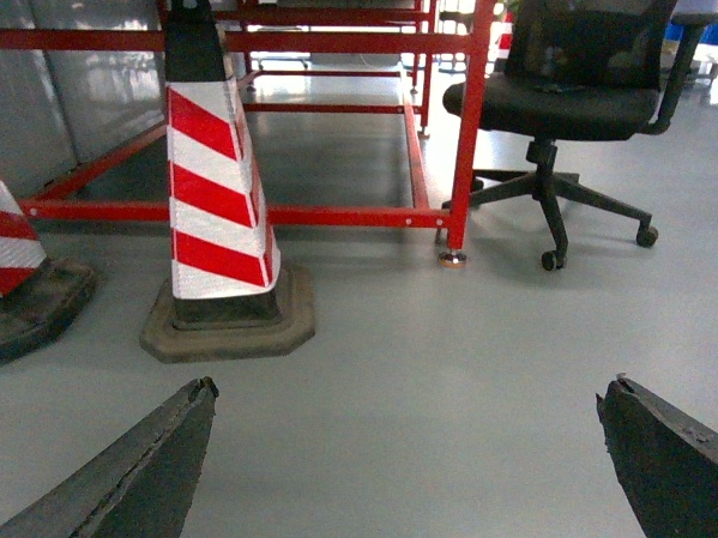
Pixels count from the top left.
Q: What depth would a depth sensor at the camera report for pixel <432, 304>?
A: The depth is 115.6 centimetres.
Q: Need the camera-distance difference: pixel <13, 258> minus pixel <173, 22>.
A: My estimate is 19.9 centimetres.
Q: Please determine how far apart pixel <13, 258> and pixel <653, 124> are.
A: It comes to 154.6 centimetres.
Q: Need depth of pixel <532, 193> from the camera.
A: Somewhere near 150.1 centimetres.
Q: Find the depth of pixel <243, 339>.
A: Approximately 98.9 centimetres.
